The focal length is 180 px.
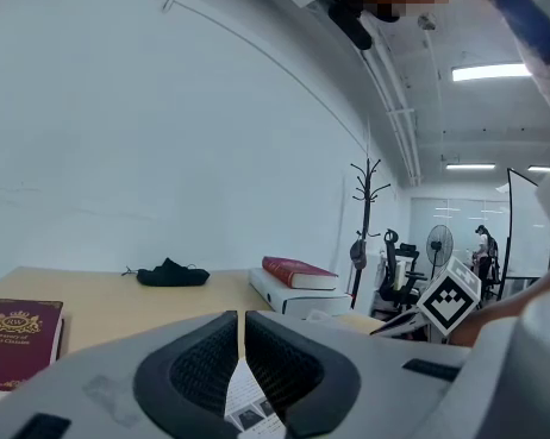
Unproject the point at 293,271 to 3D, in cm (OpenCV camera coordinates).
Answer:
(5.7, 15.5, 52.8)

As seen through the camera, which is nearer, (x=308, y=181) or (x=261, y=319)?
(x=261, y=319)

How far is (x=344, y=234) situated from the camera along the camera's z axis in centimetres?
179.5

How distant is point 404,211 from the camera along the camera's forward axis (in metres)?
4.814

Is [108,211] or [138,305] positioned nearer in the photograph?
[138,305]

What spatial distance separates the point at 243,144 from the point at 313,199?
68.5cm

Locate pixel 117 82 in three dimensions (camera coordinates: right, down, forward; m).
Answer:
(-0.549, -0.526, 0.409)

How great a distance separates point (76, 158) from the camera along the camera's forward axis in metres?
0.352

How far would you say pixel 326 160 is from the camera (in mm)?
1458

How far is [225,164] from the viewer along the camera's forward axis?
0.782m

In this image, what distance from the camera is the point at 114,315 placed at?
0.833ft

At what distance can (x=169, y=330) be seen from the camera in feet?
0.232

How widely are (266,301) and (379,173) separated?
300.4cm

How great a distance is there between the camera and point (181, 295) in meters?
0.448

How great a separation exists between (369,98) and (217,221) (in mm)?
3244

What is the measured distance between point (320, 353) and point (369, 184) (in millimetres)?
1801

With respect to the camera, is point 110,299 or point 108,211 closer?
point 110,299
